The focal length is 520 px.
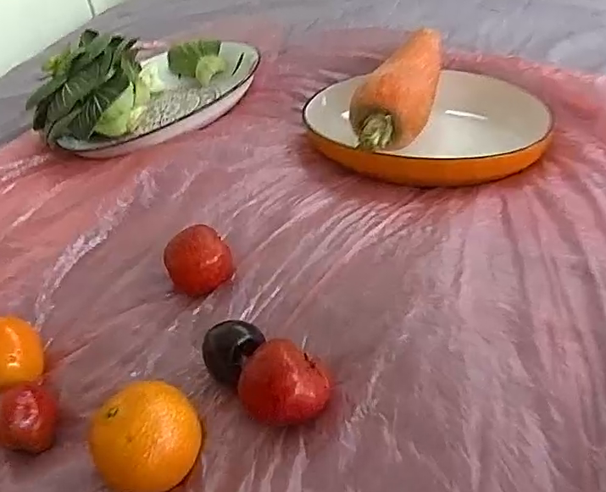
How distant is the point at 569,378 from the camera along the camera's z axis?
0.588 ft

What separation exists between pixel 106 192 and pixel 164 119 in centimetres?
14.5

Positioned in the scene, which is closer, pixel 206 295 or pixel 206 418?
pixel 206 418

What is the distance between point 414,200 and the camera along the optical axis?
28.8 cm

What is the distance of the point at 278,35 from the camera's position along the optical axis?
49.5 cm

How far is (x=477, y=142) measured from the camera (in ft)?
1.061

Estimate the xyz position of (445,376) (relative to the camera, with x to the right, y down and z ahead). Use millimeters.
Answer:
(54, 48, 188)

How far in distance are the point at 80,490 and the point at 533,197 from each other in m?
0.270

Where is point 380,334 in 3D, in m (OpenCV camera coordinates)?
(0.032, 0.035, 0.210)

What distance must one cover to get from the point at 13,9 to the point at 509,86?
3.723 feet

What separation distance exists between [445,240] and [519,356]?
7.6 cm

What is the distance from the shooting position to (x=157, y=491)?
6.63 inches

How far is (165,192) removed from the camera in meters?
0.318

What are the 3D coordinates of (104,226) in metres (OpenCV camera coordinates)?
(-0.118, -0.016, 0.299)

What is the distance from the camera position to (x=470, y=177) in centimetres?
29.1

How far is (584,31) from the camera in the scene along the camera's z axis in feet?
1.761

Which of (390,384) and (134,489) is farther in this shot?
(390,384)

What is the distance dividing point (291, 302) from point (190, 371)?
5.4 cm

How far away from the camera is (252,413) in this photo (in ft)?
0.605

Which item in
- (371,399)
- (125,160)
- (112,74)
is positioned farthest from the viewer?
(112,74)

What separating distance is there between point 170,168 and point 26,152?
174mm

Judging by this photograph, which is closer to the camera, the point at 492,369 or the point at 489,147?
the point at 492,369

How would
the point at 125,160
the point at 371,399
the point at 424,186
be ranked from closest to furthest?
the point at 371,399 < the point at 424,186 < the point at 125,160
